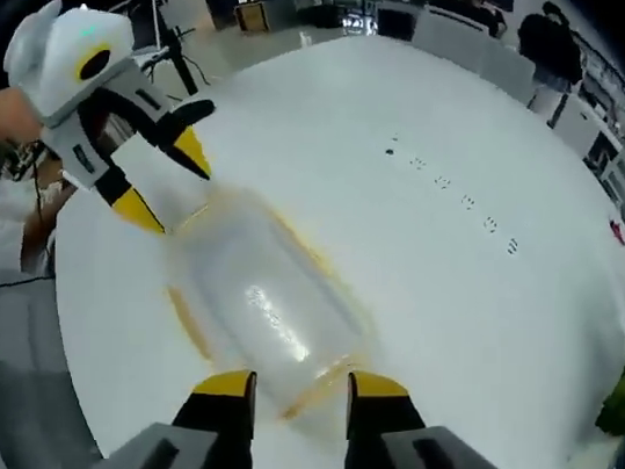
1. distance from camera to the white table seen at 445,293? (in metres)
0.220
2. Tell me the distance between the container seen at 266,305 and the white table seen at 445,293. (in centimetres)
18.4
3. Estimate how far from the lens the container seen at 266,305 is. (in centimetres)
22.9
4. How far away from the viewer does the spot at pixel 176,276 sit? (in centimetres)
25.1
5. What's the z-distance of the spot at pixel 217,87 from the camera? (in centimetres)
49.6
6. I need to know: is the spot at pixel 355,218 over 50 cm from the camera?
nope
